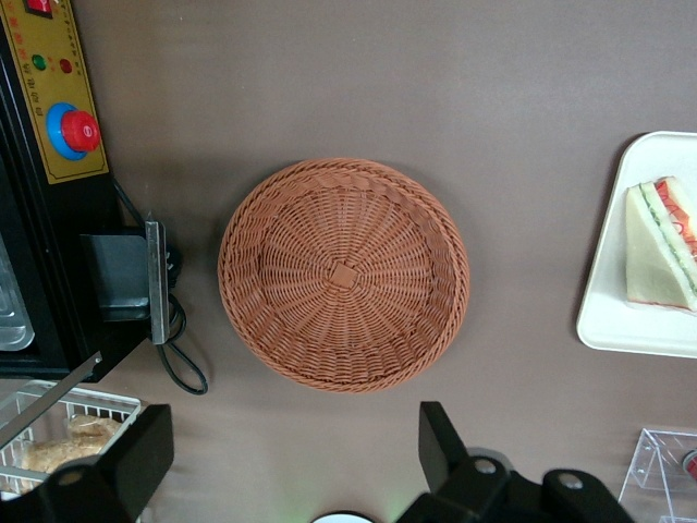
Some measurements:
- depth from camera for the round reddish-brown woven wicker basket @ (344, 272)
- approximately 52.5 centimetres
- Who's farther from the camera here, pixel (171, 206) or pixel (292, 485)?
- pixel (292, 485)
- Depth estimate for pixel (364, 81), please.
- approximately 46.3 centimetres
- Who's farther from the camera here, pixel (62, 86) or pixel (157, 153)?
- pixel (157, 153)
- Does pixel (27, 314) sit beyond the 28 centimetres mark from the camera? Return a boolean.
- true
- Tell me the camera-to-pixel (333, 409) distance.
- approximately 62.2 centimetres
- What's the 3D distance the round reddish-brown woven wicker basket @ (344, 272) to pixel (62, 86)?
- approximately 36.4 centimetres
